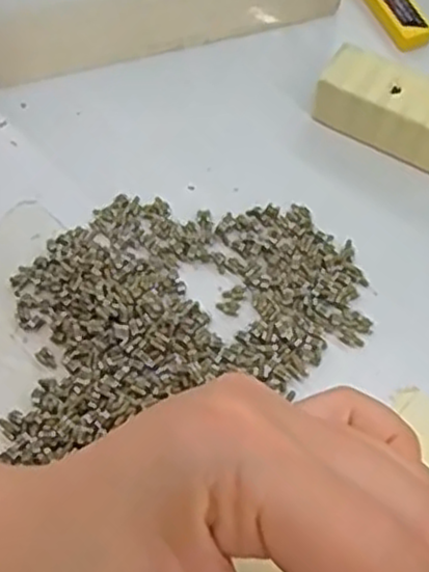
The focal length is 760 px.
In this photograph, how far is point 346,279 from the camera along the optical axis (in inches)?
11.44

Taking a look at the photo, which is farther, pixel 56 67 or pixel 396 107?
pixel 56 67

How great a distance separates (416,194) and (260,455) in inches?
7.67

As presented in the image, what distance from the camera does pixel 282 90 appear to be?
336 millimetres

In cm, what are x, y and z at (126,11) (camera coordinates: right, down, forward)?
(-4.2, -13.0, 35.4)

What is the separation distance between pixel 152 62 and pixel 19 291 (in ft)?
0.41

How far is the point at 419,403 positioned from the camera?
273mm

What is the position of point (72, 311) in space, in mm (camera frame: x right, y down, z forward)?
(-53, 10, 280)

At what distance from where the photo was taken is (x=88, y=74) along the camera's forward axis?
34.2 cm

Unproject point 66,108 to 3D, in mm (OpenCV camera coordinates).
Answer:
(-65, -79, 331)

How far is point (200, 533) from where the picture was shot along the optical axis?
0.15 meters

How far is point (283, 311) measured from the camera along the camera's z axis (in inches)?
11.19

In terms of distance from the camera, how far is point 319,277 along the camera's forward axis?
0.29m

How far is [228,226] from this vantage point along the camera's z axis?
301 millimetres

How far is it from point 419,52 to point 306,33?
0.05 m

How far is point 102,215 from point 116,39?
0.10 m

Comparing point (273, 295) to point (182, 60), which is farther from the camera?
point (182, 60)

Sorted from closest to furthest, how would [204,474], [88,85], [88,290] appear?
[204,474], [88,290], [88,85]

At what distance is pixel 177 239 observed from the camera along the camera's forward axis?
0.30 meters

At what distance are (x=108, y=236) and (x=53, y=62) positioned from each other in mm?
101

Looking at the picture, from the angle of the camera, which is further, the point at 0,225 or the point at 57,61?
the point at 57,61

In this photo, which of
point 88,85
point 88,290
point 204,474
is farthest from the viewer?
point 88,85

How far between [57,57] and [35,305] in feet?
0.42
